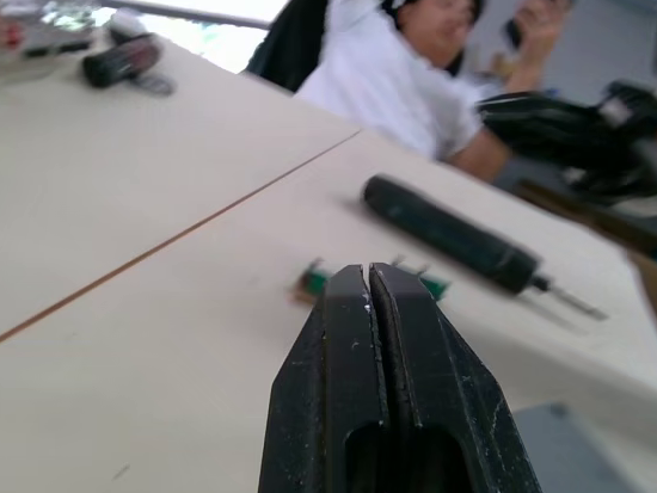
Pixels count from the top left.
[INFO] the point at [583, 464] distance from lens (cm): 19
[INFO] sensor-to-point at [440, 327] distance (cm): 7
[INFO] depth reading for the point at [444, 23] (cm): 96
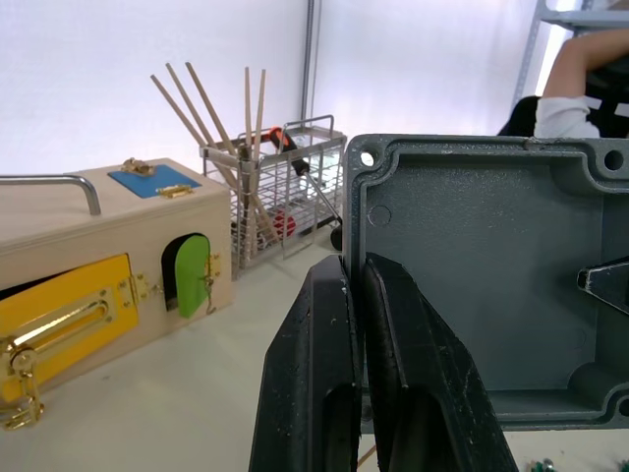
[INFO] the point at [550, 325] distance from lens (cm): 11
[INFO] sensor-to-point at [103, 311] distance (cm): 30
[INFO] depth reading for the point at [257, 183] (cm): 44
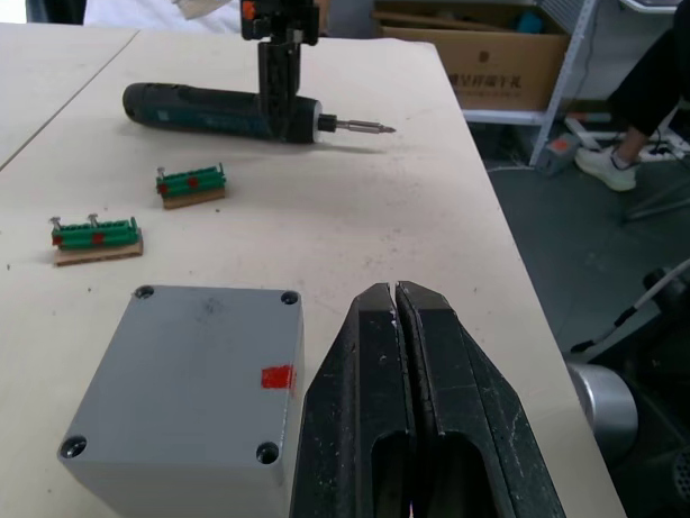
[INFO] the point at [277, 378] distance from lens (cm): 16
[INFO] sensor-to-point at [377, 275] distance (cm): 28
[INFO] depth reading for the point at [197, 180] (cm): 32
